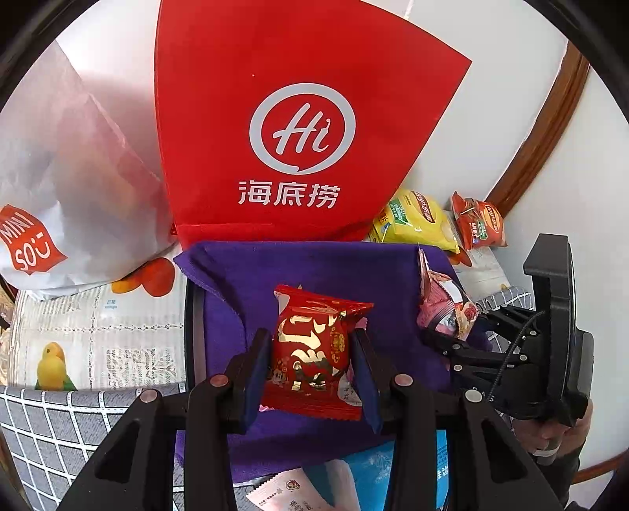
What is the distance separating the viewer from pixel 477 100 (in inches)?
10.35

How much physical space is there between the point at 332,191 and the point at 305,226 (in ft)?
0.16

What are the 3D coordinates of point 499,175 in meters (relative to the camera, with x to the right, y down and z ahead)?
(0.480, -0.247, 0.437)

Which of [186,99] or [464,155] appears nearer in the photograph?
[186,99]

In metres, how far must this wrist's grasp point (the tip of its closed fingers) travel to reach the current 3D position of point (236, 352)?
0.10

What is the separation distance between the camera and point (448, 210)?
499 millimetres

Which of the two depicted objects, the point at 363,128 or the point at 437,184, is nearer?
the point at 363,128

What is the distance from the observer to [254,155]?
0.567 feet

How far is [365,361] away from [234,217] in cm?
18.9

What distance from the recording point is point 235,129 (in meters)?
0.15

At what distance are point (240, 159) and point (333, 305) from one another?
0.14 metres

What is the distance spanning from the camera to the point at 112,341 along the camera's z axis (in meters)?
0.17

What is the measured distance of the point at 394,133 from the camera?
0.17 m

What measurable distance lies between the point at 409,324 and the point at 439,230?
178mm

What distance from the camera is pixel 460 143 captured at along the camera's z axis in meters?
0.34

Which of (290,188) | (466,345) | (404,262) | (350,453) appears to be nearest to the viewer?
(350,453)

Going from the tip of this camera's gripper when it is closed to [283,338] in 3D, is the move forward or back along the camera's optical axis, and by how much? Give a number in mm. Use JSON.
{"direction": "back", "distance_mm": 25}

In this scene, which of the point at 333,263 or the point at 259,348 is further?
the point at 333,263

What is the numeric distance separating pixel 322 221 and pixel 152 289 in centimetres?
19.8

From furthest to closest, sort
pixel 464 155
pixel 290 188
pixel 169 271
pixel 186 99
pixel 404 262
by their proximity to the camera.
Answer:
pixel 464 155 → pixel 404 262 → pixel 169 271 → pixel 290 188 → pixel 186 99

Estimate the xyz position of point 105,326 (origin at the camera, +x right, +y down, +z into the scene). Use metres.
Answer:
(-0.211, 0.055, 0.177)

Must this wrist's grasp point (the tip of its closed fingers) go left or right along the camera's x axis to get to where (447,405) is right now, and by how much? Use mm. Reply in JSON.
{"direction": "right", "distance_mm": 47}

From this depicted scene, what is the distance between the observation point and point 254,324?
224 millimetres

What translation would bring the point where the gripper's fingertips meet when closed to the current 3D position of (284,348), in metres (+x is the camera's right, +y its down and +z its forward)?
(-0.011, -0.001, -0.028)

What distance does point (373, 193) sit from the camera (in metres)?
0.23

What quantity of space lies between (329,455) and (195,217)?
23.8cm

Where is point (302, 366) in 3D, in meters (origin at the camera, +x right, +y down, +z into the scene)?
(-0.003, 0.040, 0.098)
